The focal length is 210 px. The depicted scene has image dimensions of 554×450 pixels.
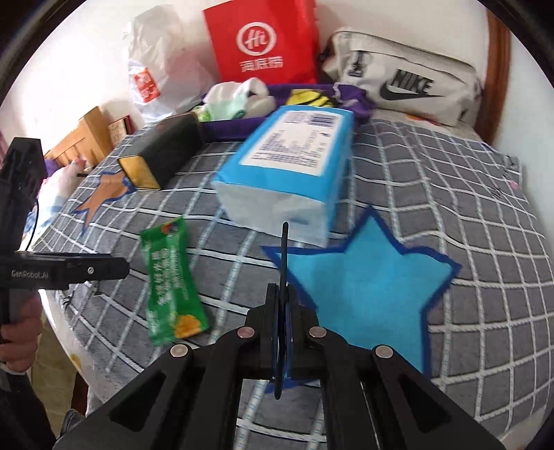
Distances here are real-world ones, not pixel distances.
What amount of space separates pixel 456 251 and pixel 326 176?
13.7 cm

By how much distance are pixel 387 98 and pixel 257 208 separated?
38.1cm

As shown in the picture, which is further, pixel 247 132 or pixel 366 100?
pixel 366 100

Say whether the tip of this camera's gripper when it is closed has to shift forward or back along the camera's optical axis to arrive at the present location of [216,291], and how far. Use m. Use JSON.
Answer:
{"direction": "forward", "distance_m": 0.027}

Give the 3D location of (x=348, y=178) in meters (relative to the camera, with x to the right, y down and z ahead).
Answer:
(0.072, -0.062, 0.215)

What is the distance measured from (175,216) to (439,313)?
0.266m

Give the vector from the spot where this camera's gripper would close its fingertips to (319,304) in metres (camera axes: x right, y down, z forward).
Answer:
(0.025, 0.011, 0.012)

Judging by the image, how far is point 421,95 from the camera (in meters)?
0.285

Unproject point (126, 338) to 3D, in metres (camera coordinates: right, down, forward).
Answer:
(-0.137, 0.090, 0.135)

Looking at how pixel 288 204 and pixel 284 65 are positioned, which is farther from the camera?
pixel 284 65

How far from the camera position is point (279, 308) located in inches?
4.02

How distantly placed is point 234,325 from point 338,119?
0.211 m

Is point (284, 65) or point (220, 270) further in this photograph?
point (284, 65)

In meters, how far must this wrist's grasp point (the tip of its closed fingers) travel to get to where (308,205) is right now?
0.059

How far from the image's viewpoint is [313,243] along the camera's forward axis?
0.172m

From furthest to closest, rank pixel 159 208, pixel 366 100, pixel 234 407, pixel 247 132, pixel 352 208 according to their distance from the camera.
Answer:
1. pixel 366 100
2. pixel 247 132
3. pixel 159 208
4. pixel 352 208
5. pixel 234 407

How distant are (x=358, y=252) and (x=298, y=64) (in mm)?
414

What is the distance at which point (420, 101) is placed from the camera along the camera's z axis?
0.972ft

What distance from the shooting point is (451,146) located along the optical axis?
0.843 ft

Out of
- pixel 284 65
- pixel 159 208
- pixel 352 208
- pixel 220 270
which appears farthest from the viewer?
pixel 284 65

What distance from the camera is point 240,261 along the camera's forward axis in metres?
0.169

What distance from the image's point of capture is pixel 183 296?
5.90 inches

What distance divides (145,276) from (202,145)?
22.6cm

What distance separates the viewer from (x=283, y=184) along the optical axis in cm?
13.9

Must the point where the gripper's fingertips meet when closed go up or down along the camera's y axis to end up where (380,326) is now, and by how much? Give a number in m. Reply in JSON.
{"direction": "down", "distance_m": 0.024}

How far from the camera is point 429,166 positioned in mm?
218

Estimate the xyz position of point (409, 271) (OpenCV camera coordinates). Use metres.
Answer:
(0.098, 0.027, 0.140)
